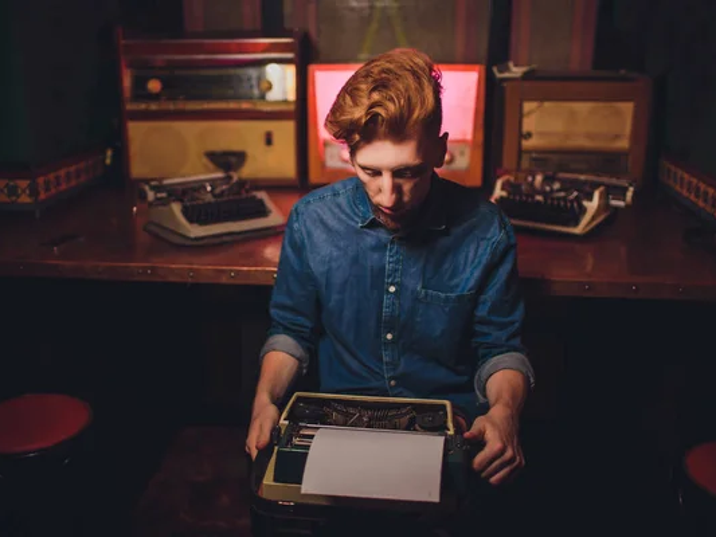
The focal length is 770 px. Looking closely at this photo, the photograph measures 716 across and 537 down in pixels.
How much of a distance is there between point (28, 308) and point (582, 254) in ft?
6.76

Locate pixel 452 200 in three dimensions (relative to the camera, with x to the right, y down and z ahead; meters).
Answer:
(0.24, -0.18, 2.01)

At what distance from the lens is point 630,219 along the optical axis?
9.56 feet

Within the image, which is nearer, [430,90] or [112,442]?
[430,90]

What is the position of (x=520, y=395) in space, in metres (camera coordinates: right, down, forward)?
(0.38, 0.30, 1.81)

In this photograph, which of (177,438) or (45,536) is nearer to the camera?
(45,536)

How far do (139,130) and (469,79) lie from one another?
1.44 metres

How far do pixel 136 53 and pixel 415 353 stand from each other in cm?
201

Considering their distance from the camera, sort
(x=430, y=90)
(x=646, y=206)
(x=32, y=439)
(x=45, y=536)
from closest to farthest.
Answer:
(x=430, y=90) < (x=32, y=439) < (x=45, y=536) < (x=646, y=206)

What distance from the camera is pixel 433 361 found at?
2.02 m

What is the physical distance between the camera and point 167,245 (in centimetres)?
255

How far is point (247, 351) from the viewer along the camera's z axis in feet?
10.6

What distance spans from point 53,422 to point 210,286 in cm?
106

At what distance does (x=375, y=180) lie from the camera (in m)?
1.75

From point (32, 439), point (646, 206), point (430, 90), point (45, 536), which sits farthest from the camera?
point (646, 206)

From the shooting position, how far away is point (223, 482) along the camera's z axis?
3.05m

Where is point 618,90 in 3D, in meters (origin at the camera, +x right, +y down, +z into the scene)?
(1.05, -0.72, 3.14)

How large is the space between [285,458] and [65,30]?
2.47 metres

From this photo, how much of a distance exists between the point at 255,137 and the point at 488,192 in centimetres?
103

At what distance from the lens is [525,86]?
317 centimetres

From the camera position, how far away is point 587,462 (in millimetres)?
3178

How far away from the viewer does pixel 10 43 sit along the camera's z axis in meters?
2.84

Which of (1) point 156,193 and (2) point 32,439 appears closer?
(2) point 32,439
